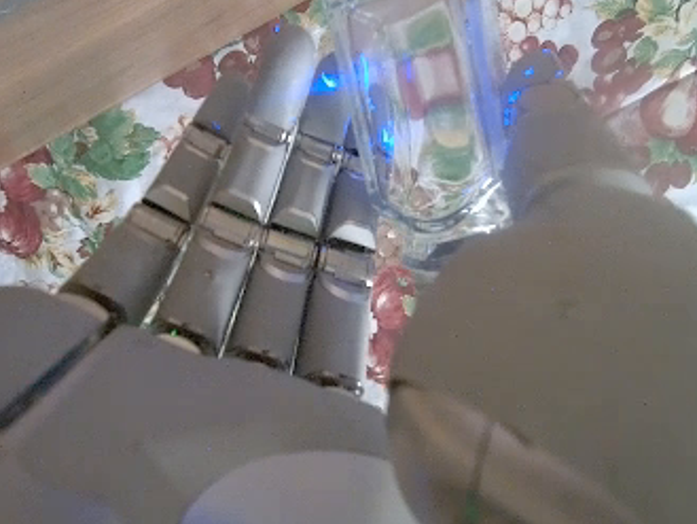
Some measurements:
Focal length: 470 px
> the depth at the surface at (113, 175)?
The surface at (113, 175) sits about 48.2 cm away.
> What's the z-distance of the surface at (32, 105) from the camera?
Approximately 34.1 cm.
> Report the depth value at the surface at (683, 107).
47.6 cm.
